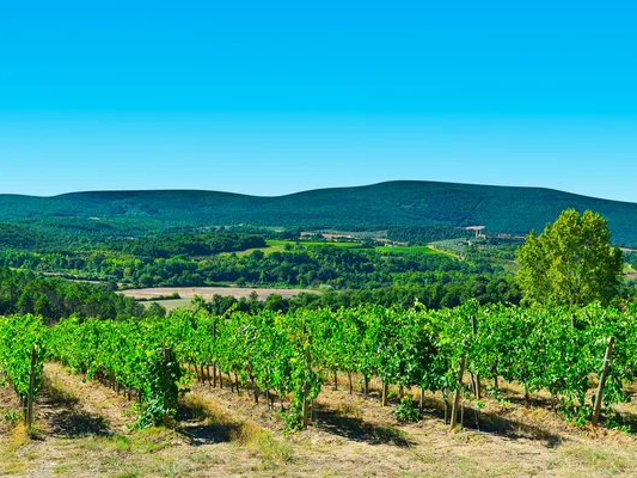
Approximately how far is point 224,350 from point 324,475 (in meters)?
11.1

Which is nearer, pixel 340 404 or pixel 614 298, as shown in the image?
pixel 340 404

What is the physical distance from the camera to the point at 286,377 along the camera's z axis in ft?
61.2

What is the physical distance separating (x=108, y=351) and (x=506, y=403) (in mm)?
15651

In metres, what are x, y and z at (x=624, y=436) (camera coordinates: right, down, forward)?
(8.25, 5.34, 15.72)

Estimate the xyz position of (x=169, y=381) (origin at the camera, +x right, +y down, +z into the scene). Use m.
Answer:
(-4.78, 4.57, 18.24)

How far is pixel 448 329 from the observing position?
58.9 feet

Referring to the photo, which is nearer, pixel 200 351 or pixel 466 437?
pixel 466 437

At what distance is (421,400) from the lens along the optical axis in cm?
1850

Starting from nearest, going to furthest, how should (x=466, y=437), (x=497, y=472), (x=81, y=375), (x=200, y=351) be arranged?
(x=497, y=472) < (x=466, y=437) < (x=200, y=351) < (x=81, y=375)

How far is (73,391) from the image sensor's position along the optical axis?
2569cm

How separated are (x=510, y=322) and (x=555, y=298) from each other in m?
18.4

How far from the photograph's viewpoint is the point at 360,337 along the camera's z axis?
21501 mm

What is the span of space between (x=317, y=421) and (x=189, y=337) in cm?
984

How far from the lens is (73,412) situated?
810 inches

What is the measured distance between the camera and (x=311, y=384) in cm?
1747

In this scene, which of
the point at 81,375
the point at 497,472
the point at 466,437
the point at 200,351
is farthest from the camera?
the point at 81,375

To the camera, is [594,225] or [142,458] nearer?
[142,458]

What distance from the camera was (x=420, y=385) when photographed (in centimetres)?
1836

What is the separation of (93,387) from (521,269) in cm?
2700

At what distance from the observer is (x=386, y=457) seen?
14.7 metres

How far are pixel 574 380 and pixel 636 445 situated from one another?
242 cm

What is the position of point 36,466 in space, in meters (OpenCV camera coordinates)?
(-6.99, 5.64, 14.05)
